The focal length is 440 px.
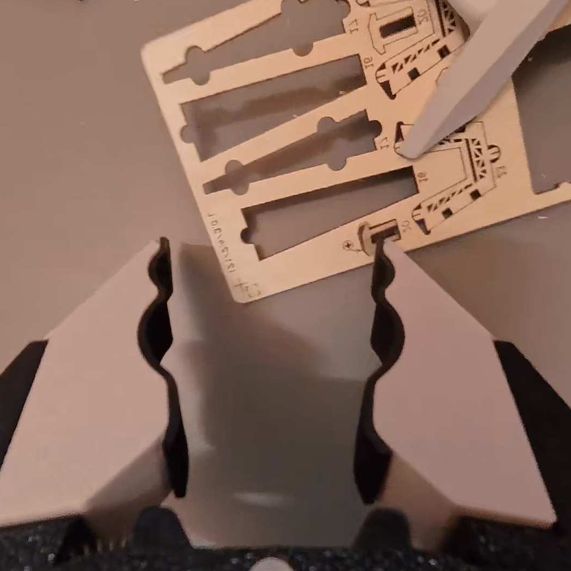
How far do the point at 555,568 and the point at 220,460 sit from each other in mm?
120

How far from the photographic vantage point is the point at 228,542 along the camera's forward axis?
0.511ft

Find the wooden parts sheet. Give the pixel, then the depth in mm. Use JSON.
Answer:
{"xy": [317, 156], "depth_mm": 163}

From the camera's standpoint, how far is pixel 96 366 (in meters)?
0.08

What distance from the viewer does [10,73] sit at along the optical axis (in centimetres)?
16.8

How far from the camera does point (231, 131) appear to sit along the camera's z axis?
16.5 cm

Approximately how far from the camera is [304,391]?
15.9cm

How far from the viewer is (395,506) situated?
0.234 ft

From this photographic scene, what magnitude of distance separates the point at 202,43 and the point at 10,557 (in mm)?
143

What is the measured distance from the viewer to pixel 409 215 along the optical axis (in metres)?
0.15

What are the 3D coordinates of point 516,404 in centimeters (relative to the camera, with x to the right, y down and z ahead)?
(4.1, 2.1, 7.9)

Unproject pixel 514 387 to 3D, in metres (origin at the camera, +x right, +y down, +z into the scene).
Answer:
(0.043, 0.019, 0.083)

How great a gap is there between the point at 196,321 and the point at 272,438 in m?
0.05

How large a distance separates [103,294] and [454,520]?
8.8 cm

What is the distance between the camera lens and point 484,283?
16.0 cm
